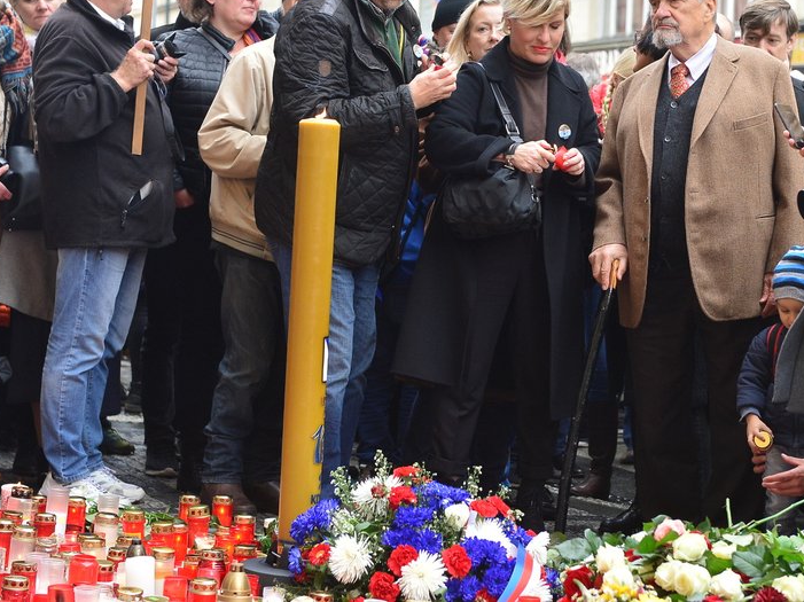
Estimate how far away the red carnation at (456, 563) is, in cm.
371.5
